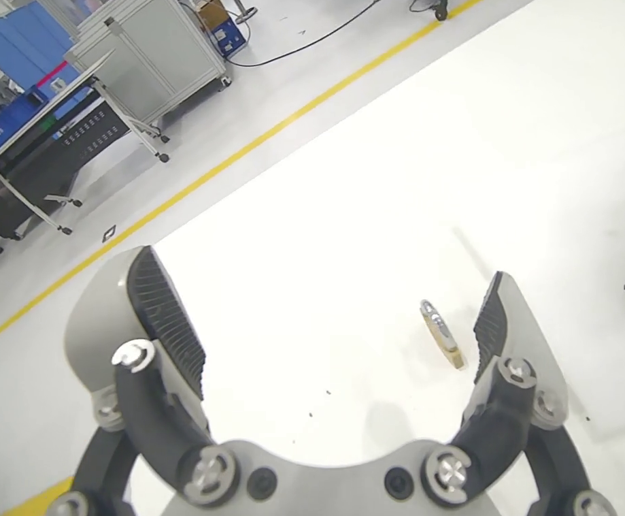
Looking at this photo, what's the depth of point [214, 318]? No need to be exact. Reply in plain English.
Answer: The camera is 38 centimeters from point [214, 318].
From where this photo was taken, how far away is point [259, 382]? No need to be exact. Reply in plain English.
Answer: Looks like 31 centimeters.
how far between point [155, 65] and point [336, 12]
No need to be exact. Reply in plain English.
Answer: Straight line: 152 centimeters.
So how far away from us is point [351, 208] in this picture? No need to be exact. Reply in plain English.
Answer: Looks like 37 centimeters.
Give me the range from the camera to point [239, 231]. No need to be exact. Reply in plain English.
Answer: 45 centimeters or so.
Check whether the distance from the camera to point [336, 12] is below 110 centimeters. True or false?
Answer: False
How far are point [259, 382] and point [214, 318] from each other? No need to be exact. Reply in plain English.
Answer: It's about 10 centimeters.
